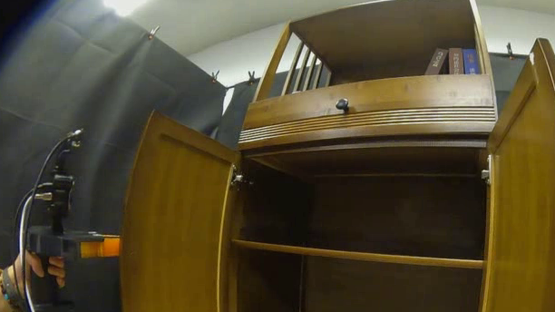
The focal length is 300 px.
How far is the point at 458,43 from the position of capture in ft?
2.47

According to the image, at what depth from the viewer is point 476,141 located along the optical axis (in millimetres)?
393

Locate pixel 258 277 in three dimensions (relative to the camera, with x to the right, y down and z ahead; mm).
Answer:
(-63, 339, 684)

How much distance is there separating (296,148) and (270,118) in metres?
0.12

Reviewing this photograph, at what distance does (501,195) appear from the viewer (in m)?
0.29

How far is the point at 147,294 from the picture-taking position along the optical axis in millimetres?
437

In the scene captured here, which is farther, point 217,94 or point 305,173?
point 217,94

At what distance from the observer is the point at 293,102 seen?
0.66 m

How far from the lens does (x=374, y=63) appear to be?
1.01 meters

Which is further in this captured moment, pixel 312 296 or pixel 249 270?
pixel 312 296

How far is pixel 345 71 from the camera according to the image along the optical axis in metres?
1.11

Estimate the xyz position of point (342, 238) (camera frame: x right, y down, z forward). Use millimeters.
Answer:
(186, 276, 800)

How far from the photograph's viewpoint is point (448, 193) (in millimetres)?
664

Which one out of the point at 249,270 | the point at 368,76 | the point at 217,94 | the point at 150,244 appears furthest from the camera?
the point at 217,94

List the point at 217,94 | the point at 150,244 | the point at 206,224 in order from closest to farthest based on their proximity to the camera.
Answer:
1. the point at 150,244
2. the point at 206,224
3. the point at 217,94

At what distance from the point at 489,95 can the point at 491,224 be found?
0.870 feet

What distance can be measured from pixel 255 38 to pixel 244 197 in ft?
6.05

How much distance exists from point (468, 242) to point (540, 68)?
0.62m

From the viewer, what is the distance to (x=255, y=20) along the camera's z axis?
2.15 metres

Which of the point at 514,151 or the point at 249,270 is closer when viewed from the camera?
the point at 514,151

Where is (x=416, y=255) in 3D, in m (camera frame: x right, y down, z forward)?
(0.362, 0.294, 0.653)

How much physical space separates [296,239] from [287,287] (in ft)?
0.53

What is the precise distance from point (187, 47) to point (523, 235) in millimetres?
2968
